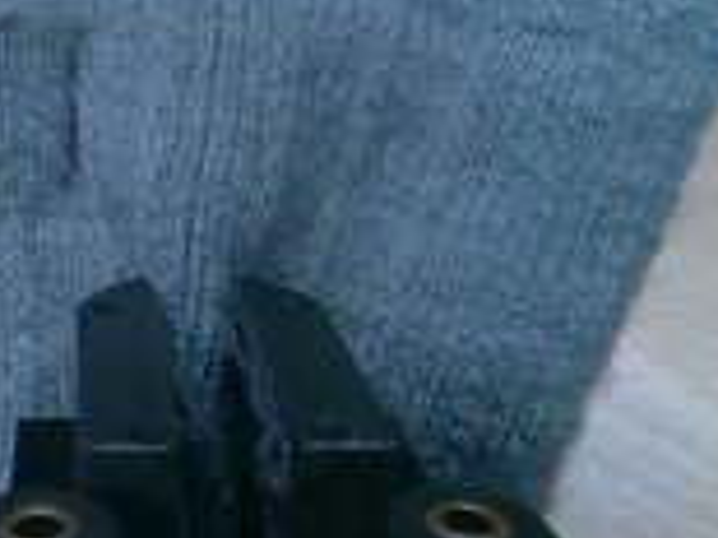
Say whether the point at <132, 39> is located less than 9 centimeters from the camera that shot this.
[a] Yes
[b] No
[b] No
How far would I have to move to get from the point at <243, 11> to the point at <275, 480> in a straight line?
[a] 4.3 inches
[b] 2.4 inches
[b] 2.4 inches
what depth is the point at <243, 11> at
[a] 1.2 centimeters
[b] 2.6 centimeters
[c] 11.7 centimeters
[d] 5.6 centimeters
[c] 11.7 centimeters
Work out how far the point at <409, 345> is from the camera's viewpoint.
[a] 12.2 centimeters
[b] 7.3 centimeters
[a] 12.2 centimeters
